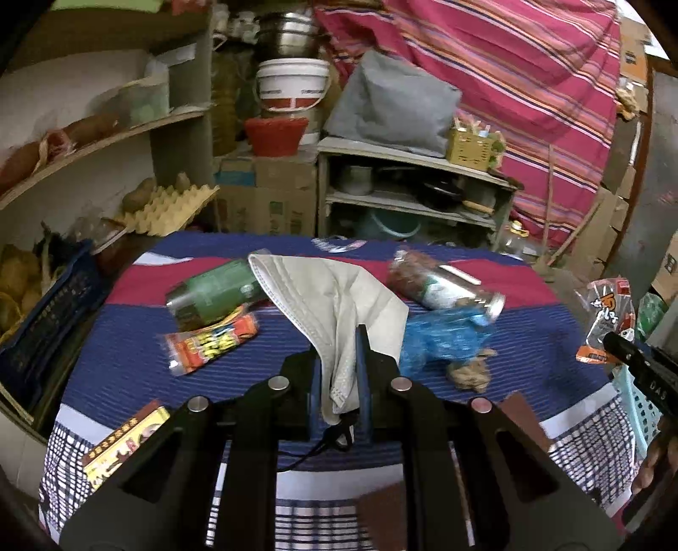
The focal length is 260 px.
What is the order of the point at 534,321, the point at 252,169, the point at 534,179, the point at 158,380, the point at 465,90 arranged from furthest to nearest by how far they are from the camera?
the point at 534,179
the point at 465,90
the point at 252,169
the point at 534,321
the point at 158,380

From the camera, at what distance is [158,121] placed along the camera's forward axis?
43.1cm

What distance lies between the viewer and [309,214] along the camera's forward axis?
81.6cm

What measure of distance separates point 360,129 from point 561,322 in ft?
3.035

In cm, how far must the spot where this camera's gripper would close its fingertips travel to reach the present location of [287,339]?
15.3

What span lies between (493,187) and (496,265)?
65.9 cm

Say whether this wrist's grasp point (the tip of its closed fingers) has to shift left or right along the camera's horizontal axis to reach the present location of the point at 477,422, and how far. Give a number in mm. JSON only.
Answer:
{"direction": "right", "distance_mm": 38}

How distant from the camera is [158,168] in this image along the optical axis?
0.721m

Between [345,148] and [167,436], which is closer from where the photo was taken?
[167,436]

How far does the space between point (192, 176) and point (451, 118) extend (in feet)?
3.038

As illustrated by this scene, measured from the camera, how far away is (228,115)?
78.8cm

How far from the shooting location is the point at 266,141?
2.508ft

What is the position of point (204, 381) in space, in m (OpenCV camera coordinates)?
(-0.130, 0.109, 0.214)

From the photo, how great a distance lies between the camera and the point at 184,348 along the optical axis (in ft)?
0.712

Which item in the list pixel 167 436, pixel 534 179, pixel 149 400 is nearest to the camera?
pixel 167 436

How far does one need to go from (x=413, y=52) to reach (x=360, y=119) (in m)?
0.472

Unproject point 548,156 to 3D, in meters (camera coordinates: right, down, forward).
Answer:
(1.198, -0.652, 1.034)

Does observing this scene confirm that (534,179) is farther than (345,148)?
Yes

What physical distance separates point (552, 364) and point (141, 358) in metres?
0.491

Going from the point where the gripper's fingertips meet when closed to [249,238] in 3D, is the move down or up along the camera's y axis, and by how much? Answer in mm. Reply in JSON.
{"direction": "up", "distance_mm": 83}

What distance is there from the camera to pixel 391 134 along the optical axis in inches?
33.80

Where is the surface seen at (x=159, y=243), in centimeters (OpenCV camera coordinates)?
(-29.3, -4.4, 35.2)

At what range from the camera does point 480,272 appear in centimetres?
36.6

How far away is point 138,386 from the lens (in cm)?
19.0

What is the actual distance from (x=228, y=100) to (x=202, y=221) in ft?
1.544

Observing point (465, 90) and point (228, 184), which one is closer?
point (228, 184)

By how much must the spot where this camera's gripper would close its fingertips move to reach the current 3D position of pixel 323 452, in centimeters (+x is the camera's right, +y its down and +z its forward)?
(-1.2, 11.4, 4.5)
